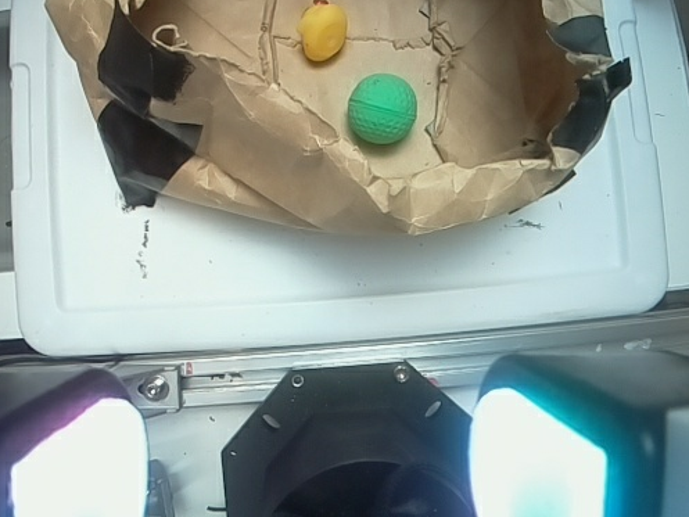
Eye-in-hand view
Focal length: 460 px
Along the camera's viewing axis, the duck @ x=323, y=32 is 26.9 cm out.
Measured from the camera, the ball @ x=381, y=107 is 26.2 cm away.
The range from the camera to pixel x=512, y=248 is 29.7 cm.
